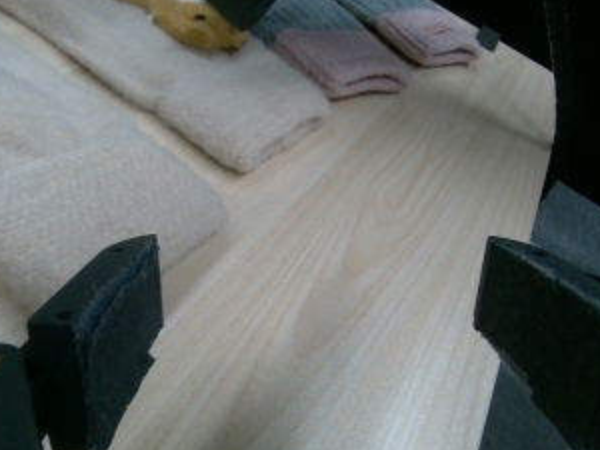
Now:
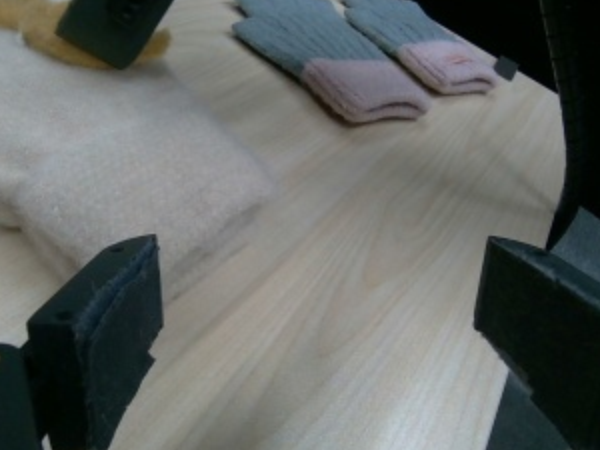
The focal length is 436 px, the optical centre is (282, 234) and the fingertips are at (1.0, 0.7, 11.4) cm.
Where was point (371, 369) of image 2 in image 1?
[355, 367]
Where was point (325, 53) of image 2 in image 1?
[298, 22]
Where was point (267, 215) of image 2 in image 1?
[237, 200]
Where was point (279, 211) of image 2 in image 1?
[250, 196]
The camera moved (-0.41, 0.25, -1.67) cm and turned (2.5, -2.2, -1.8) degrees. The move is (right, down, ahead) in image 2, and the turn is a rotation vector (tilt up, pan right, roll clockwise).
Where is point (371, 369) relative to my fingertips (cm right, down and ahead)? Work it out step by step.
In image 1: (355, 367)
Lens distortion: small
Without the rotation = (355, 367) rotated by (-2.5, 2.2, 1.8) degrees = (369, 392)
Parallax in y = 392 - 369 = 23 px
Pixels from centre = 392 - 234 = 158 px
Depth = (focal length * move down - pixels from centre * move ahead) / parallax = (436 * 0.25 - 158 * (-1.67)) / 23 = (109 - (-263.86)) / 23 = 372.86 / 23 = 16.2 cm
Right of the camera = (x - centre x) * depth / focal length = (371 - 282) * 16.2 / 436 = 3.3 cm
Down from the camera = (y - centre y) * depth / focal length = (369 - 234) * 16.2 / 436 = 5.0 cm
From the fingertips = (right, down, depth) - fingertips = (3.3, 5.0, 16.2) - (1.0, 0.7, 11.4) = (2.3, 4.3, 4.8) cm
Between the fingers? no
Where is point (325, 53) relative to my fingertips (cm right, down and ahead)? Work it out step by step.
In image 1: (298, 22)
Lens distortion: small
Without the rotation = (298, 22) rotated by (-2.5, 2.2, 1.8) degrees = (321, 45)
Parallax in y = 45 - 53 = -8 px, too small to triangulate
Estimated depth ~ 29.2 cm
Right of the camera = (x - centre x) * depth / focal length = (325 - 282) * 29.2 / 436 = 2.9 cm
Down from the camera = (y - centre y) * depth / focal length = (53 - 234) * 29.2 / 436 = -12.1 cm
From the fingertips = (right, down, depth) - fingertips = (2.9, -12.1, 29.2) - (1.0, 0.7, 11.4) = (1.9, -12.8, 17.8) cm
Between the fingers? no
